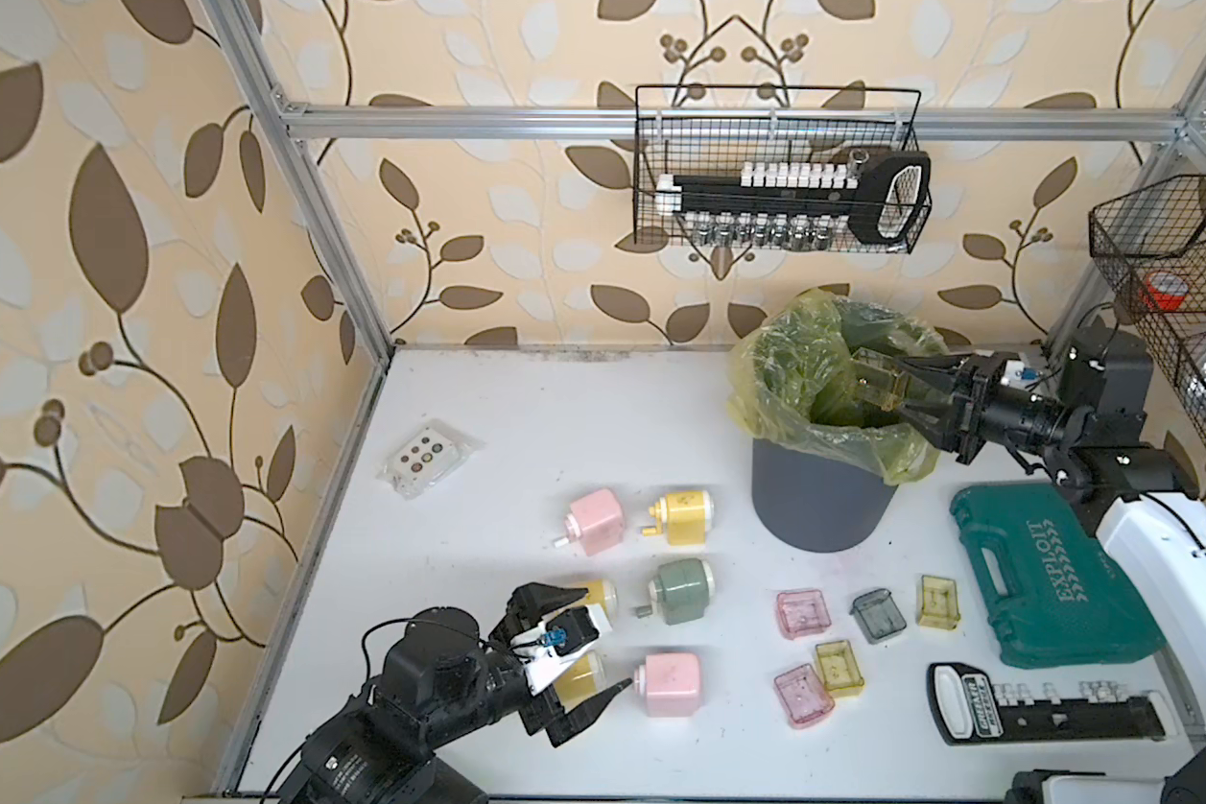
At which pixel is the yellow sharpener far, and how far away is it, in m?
(681, 518), 0.944 m
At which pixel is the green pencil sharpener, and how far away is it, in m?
(680, 589), 0.866 m
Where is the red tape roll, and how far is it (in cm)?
(1163, 292), 81.9 cm
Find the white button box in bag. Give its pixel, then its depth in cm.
(430, 451), 105.1 cm
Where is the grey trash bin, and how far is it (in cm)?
(806, 508), 100.2 cm
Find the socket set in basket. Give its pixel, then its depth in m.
(884, 198), 0.850 m
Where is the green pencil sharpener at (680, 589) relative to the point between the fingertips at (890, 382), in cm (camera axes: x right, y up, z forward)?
-22.2, -24.8, 11.8
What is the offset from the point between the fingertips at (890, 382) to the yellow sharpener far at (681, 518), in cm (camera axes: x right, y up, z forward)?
-22.0, -17.2, 19.7
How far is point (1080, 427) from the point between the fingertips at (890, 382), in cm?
19.3
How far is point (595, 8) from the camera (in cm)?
84.3
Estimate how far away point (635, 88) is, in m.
0.873
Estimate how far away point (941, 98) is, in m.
0.918
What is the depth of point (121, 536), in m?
0.697
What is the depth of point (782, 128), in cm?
92.1
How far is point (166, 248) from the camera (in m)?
0.754
